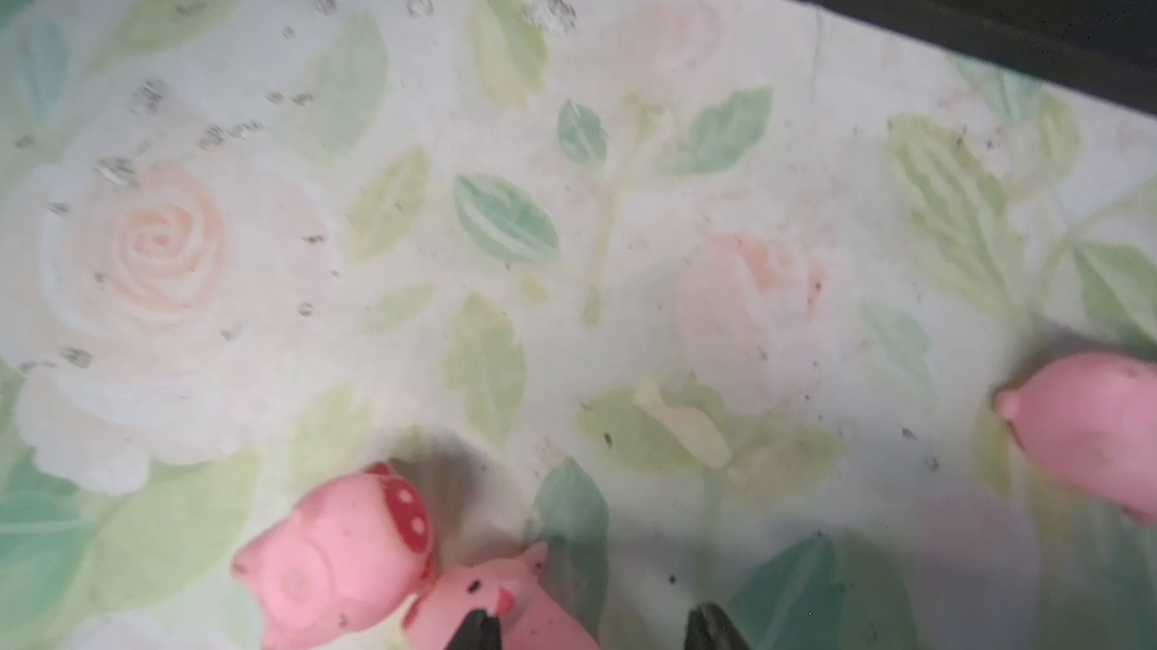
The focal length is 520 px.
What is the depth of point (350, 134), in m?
0.161
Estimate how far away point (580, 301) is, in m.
0.146
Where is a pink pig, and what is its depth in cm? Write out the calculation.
Pixel: (340, 560)
Opposite edges: (253, 591), (429, 522)
Size in pixels = sqrt((429 - 253)^2 + (591 - 522)^2) = 189 px
Actual size ≈ 4.1 cm
Distance from the camera = focal length * actual size / size in pixels = 520 * 4.1 / 189 = 11.3 cm
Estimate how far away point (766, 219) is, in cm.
14.6
